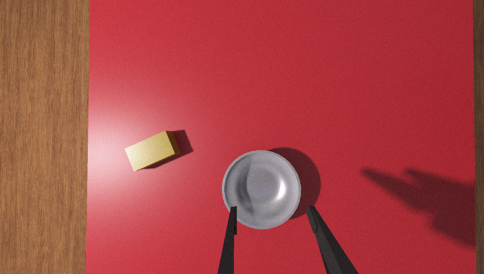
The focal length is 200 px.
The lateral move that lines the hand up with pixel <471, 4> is two hundred eighty-four millimetres to the right.
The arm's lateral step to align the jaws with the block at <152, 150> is one hundred forty-one millimetres to the left.
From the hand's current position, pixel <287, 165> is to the right.
